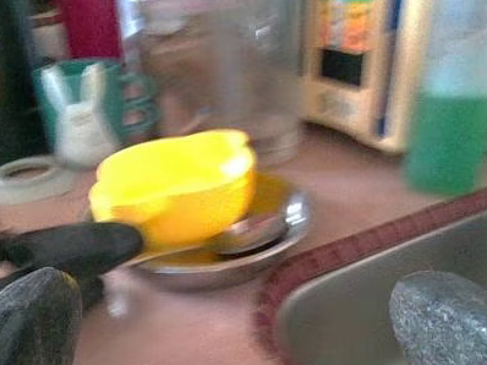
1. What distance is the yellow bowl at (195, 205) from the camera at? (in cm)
Estimated at 31 cm.
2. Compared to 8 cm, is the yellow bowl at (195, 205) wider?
yep
